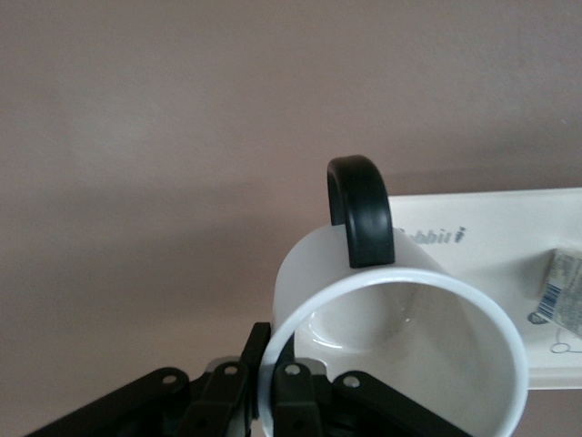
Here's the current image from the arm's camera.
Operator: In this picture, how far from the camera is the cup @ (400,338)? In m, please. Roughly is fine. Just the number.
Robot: 0.20
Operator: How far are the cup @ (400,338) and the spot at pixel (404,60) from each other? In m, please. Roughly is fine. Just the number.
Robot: 0.25
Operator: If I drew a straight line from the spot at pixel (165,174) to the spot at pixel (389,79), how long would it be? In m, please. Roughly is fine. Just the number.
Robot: 0.24
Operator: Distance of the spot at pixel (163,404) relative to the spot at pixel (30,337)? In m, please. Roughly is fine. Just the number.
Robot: 0.42
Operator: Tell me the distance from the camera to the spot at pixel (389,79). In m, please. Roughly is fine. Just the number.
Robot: 0.33
